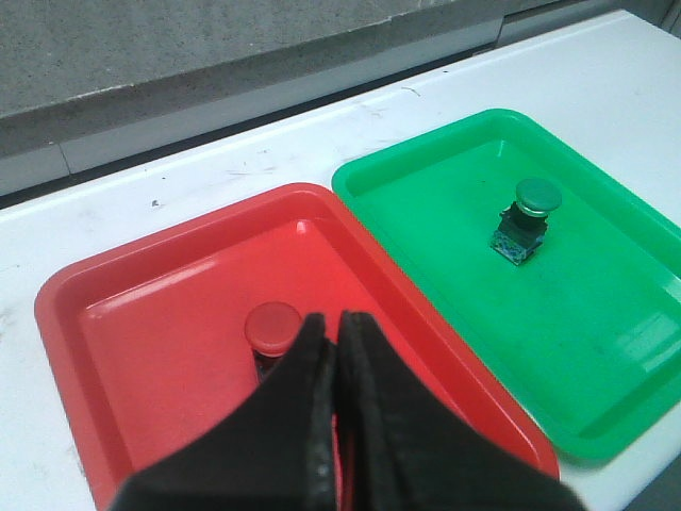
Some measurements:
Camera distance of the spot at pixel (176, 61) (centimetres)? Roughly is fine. It's about 50 centimeters away.
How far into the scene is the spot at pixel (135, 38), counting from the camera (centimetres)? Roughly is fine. Close to 52 centimeters.
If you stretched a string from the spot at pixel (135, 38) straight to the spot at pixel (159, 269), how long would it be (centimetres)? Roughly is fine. It comes to 24 centimeters.
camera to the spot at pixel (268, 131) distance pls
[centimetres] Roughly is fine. 59 centimeters, roughly.
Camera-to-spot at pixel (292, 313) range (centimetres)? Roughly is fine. Looks like 34 centimeters.
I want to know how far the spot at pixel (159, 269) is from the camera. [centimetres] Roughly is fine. About 44 centimeters.
